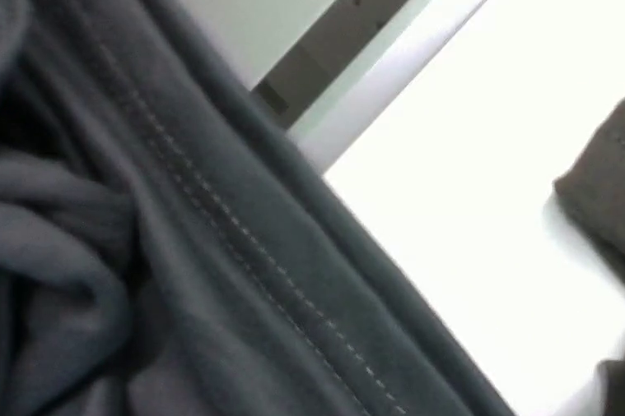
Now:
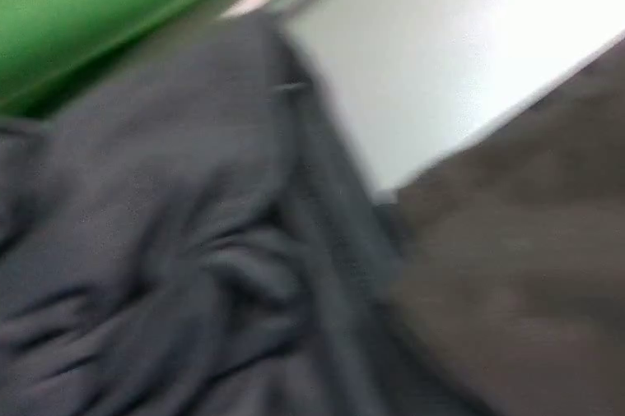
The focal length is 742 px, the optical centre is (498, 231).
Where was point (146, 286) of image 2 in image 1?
out of view
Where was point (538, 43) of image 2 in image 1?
out of view
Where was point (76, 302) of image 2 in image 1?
out of view
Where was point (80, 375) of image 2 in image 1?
out of view
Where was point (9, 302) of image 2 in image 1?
out of view
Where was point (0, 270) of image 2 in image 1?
out of view
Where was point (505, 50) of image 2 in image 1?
out of view
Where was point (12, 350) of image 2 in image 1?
out of view
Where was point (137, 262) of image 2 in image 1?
out of view
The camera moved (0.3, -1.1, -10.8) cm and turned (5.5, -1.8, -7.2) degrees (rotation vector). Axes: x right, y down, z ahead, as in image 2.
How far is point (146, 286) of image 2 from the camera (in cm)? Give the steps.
Match in image 1: out of view, so can't triangulate
Estimated depth: about 21.6 cm
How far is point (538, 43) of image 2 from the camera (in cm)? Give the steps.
Match in image 1: out of view, so can't triangulate
Estimated depth: about 25.3 cm
